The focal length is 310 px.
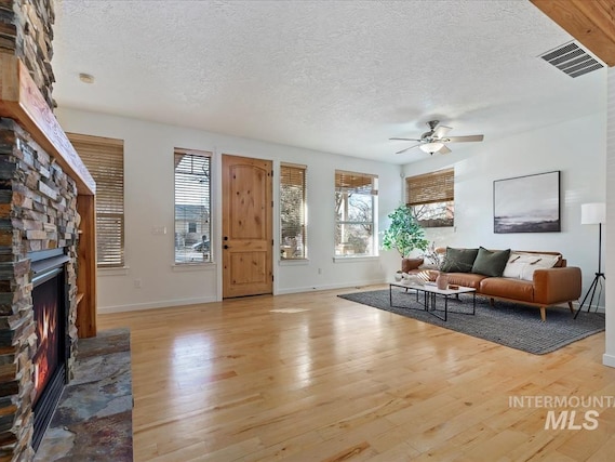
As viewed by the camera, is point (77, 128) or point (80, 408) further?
point (77, 128)

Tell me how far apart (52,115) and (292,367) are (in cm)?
215

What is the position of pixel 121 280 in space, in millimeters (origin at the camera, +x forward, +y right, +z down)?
(4146, -2526, 675)

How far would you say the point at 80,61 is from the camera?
2754mm

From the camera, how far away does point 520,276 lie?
439 centimetres

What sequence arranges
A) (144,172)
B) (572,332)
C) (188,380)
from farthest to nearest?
(144,172) > (572,332) > (188,380)

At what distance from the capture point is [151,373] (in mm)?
2292

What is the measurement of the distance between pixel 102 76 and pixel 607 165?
4.57 metres

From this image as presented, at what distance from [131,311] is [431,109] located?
4736 millimetres

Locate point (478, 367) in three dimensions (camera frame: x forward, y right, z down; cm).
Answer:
(247, 132, 106)

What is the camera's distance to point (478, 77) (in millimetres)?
3194

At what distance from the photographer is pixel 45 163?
124cm

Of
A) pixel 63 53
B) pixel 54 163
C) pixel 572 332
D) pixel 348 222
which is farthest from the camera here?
pixel 348 222

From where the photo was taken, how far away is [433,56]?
2.82 metres

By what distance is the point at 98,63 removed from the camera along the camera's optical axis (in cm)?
280

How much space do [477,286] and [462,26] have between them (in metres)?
3.37

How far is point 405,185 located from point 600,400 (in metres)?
5.47

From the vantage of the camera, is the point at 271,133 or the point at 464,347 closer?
the point at 464,347

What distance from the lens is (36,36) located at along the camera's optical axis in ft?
3.95

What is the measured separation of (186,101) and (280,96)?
1.13 m

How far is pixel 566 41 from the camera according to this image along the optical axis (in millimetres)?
2590

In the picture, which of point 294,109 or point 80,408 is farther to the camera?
point 294,109

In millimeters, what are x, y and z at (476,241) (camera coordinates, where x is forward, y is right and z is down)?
(5759, 3034, 195)
